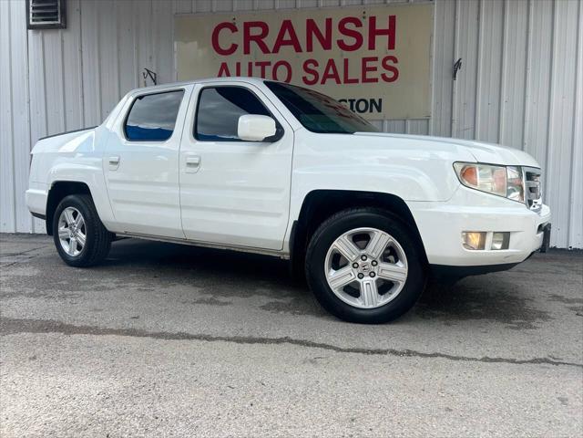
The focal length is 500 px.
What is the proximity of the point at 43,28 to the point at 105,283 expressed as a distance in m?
5.46

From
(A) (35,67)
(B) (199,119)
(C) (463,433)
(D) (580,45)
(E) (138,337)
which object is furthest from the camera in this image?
(A) (35,67)

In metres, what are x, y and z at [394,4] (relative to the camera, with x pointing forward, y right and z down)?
(7.28, 1.52, -3.14)

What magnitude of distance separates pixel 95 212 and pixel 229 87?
2114 mm

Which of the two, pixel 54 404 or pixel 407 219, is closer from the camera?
pixel 54 404

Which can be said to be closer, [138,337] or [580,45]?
[138,337]

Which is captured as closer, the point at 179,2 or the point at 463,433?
the point at 463,433

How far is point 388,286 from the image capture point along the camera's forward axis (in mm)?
3916

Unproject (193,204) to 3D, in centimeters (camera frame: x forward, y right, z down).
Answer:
(450, -89, -13)

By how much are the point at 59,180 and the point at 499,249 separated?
4.58 metres

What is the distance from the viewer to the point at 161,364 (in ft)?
10.4

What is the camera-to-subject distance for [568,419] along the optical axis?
254 centimetres

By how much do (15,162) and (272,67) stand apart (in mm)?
4675

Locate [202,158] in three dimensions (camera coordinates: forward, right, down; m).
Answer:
(4.41, -0.79, -0.54)

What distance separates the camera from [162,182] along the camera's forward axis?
4.66 meters

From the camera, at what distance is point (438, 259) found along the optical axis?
357cm

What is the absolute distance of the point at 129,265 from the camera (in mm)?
5973

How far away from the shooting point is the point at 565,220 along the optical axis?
700cm

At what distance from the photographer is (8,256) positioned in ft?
21.6

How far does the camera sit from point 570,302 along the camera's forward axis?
14.9 feet

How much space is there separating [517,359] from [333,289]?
1356mm

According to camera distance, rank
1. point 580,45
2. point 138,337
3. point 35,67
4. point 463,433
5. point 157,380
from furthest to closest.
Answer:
point 35,67 > point 580,45 > point 138,337 > point 157,380 > point 463,433

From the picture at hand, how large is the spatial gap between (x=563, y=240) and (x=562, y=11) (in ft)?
10.4
